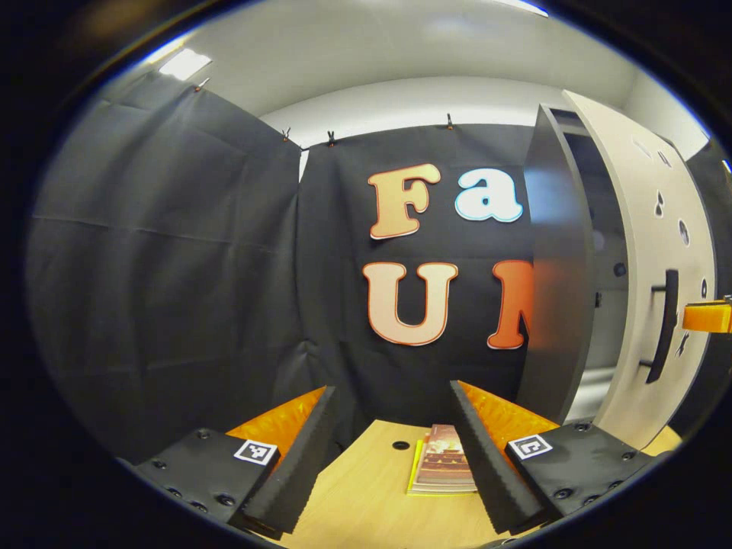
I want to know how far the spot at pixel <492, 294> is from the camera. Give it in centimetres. 64.1 centimetres
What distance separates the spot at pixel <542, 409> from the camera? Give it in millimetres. 307 millimetres
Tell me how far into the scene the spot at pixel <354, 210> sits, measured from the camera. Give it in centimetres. 87.8 centimetres
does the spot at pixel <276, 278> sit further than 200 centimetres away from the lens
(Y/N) N
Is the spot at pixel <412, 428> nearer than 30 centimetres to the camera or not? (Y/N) N
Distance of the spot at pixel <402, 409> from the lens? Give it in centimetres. 75.1 centimetres
